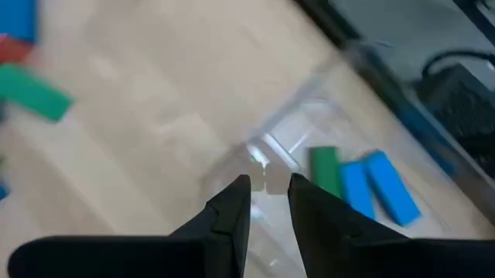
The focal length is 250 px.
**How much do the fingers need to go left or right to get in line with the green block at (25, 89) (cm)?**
left by 22.0

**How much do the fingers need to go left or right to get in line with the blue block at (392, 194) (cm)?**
right by 13.0

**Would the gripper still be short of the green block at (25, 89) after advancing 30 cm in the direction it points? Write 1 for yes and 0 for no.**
0

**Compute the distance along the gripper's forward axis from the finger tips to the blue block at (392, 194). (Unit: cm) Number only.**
11.6

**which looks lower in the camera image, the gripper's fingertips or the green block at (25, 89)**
the gripper's fingertips

